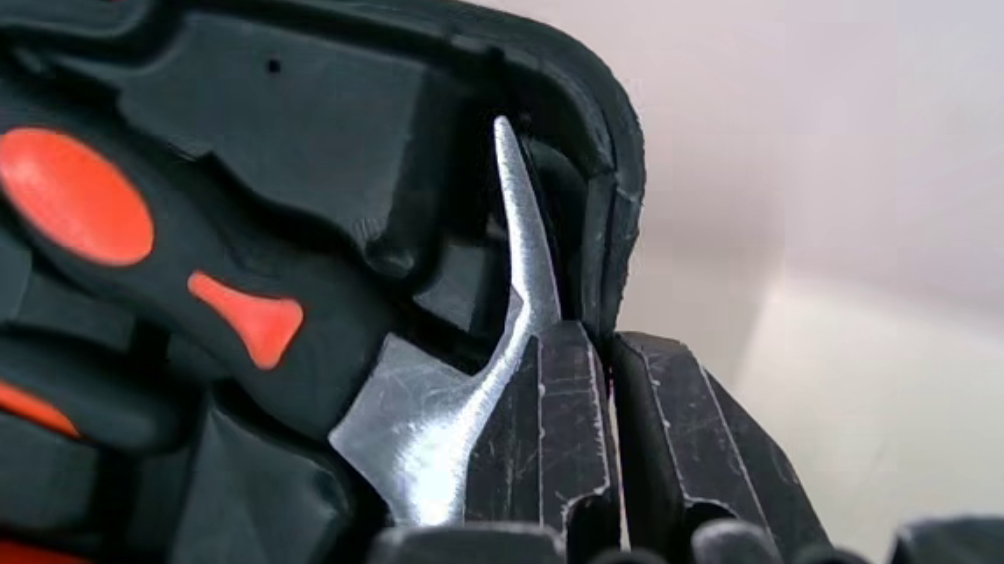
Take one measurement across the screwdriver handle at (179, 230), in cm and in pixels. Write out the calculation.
True size ≈ 2.9 cm
Edges: (129, 305), (217, 177)
Apparent size = sqrt((217 - 129)^2 + (305 - 177)^2) = 155 px
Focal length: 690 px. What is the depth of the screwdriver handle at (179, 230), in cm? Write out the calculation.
Depth = focal length * true size / apparent size = 690 * 2.9 / 155 = 12.9 cm
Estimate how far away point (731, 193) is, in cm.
18.1
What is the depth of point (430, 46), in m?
0.123
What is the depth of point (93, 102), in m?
0.138
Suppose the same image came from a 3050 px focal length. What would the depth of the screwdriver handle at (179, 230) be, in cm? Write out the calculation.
Depth = focal length * true size / apparent size = 3050 * 2.9 / 155 = 57.1 cm
